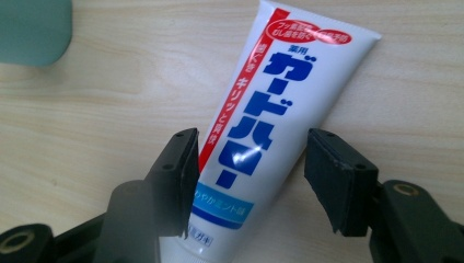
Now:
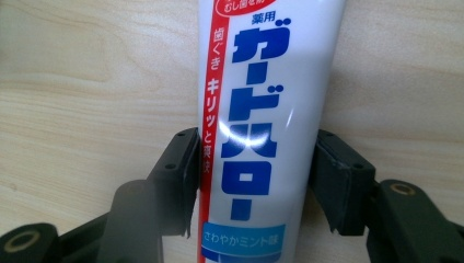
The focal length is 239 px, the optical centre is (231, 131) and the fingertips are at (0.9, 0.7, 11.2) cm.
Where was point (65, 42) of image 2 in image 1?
[112, 65]
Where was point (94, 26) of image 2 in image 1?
[134, 54]
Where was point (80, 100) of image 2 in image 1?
[116, 108]
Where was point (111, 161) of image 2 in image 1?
[134, 158]
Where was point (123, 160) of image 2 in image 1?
[143, 157]
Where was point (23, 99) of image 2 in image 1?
[74, 109]
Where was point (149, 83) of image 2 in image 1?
[171, 94]
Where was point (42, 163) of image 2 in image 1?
[79, 161]
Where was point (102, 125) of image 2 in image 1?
[130, 128]
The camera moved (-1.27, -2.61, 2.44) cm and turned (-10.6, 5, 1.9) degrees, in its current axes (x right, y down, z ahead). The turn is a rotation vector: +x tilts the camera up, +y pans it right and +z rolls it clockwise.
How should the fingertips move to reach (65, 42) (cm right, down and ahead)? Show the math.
In image 1: (112, 65)
Lens distortion: small
Without the rotation = (112, 65) rotated by (10.6, -5, -1.9) degrees = (71, 14)
Shift in y = 14 - 42 = -28 px
Pixels from centre = 14 - 131 = -117 px
Depth = (focal length * move down - pixels from centre * move ahead) / shift = (239 * (-2.61) - (-117) * 2.44) / (-28) = (-623.79 - (-285.48)) / (-28) = -338.31 / (-28) = 12.1 cm
Right of the camera = (x - centre x) * depth / focal length = (65 - 231) * 12.1 / 239 = -8.4 cm
Down from the camera = (y - centre y) * depth / focal length = (42 - 131) * 12.1 / 239 = -4.5 cm
From the fingertips = (right, down, depth) - fingertips = (-8.4, -4.5, 12.1) - (0.9, 0.7, 11.2) = (-9.3, -5.2, 0.9) cm
Would the fingertips close on that exact spot? no
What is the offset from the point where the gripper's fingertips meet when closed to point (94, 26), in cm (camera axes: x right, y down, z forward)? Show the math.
In image 1: (134, 54)
Lens distortion: small
Without the rotation = (134, 54) rotated by (10.6, -5, -1.9) degrees = (96, 1)
Shift in y = 1 - 26 = -25 px
Pixels from centre = 1 - 131 = -130 px
Depth = (focal length * move down - pixels from centre * move ahead) / shift = (239 * (-2.61) - (-130) * 2.44) / (-25) = (-623.79 - (-317.2)) / (-25) = -306.59 / (-25) = 12.3 cm
Right of the camera = (x - centre x) * depth / focal length = (94 - 231) * 12.3 / 239 = -7.1 cm
Down from the camera = (y - centre y) * depth / focal length = (26 - 131) * 12.3 / 239 = -5.4 cm
From the fingertips = (right, down, depth) - fingertips = (-7.1, -5.4, 12.3) - (0.9, 0.7, 11.2) = (-8.0, -6.1, 1.1) cm
Would the fingertips close on that exact spot? no
